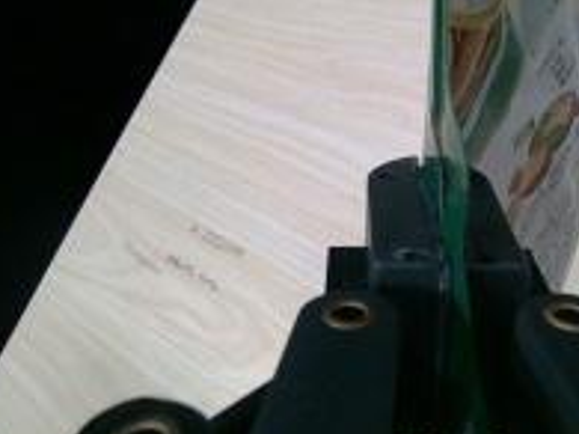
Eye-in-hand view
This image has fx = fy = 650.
Between the surface at (503, 432) and the surface at (63, 194), what's closest to the camera?
The surface at (503, 432)

Please tell me the depth of the surface at (87, 269) as seen from the camera. Round it.
Around 19 in

I'd like to know the distance between the surface at (408, 102) and the surface at (37, 325). Round it.
Around 12 in

Distance from the surface at (87, 269) to the surface at (63, 194)? Round it.
Around 5 in

How far is the surface at (253, 170) from where the picture was taken? Round it.
Around 16 in

Could you estimate how far the surface at (37, 325) is from the camera? Round it.
Around 19 in

Please report the distance between the lens and the surface at (408, 102). Round it.
Around 14 in

Give me the range from the camera to the surface at (488, 325). Round it.
Around 3 in

